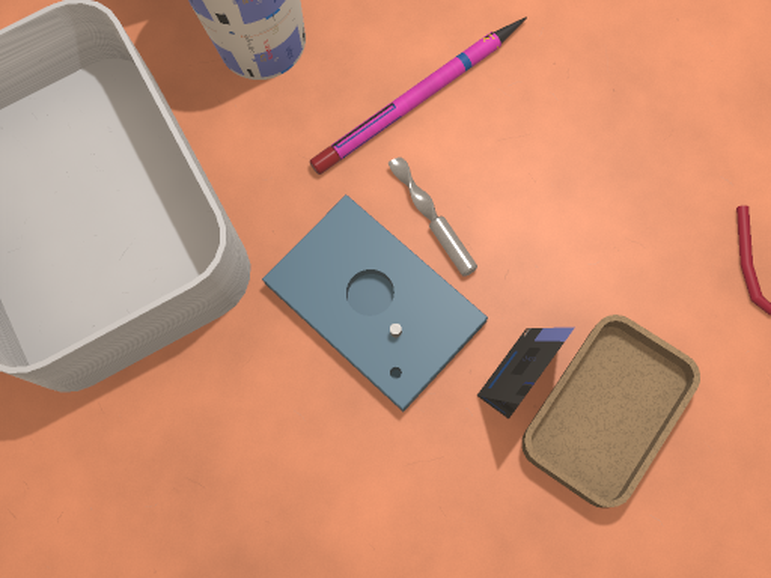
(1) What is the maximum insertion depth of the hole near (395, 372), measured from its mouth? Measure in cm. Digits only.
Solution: 0.9
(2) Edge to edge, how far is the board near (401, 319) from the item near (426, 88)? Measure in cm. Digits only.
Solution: 2.0
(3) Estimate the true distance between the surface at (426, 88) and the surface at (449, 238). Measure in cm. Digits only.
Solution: 8.9
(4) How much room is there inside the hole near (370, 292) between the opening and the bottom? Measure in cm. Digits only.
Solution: 0.9
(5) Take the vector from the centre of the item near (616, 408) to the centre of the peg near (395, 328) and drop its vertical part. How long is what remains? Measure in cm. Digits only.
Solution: 11.3
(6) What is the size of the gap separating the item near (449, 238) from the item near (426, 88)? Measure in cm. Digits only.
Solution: 1.8
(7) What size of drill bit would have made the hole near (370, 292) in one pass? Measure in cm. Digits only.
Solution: 2.5
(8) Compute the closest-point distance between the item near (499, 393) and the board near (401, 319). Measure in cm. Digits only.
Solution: 1.8
